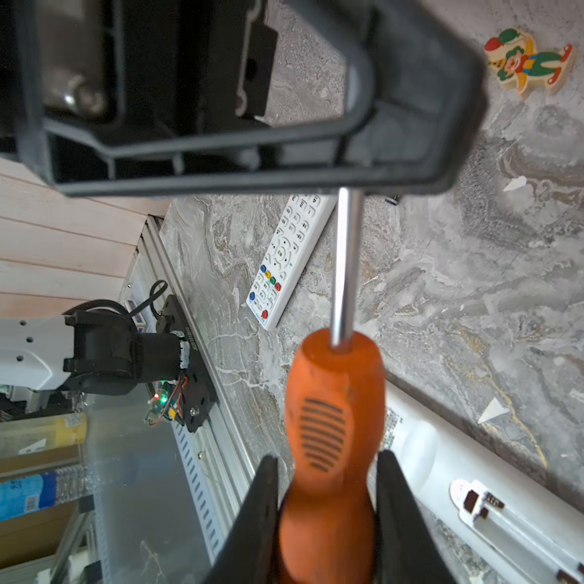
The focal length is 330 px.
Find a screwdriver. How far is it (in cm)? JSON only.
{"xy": [312, 520], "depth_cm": 6.3}
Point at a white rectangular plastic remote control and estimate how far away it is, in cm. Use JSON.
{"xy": [289, 229], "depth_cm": 31.5}
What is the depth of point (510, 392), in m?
0.193
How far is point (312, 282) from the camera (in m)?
0.317
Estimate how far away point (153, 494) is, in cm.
49.1
